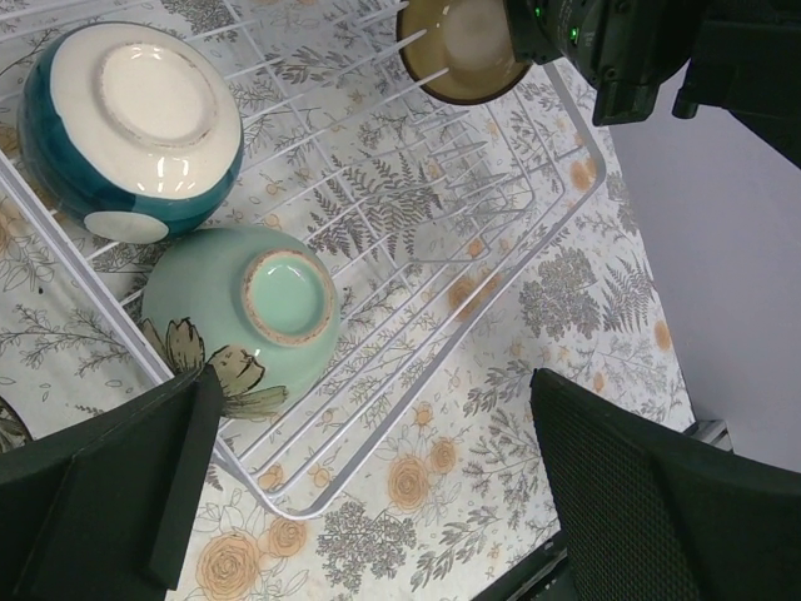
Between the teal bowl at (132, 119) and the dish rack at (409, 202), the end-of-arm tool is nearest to the teal bowl.
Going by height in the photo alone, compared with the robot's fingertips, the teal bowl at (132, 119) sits higher.
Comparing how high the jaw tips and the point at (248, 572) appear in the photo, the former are higher.
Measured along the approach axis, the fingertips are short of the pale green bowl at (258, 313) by 0.093 meters.
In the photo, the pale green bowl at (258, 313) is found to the left of the gripper.
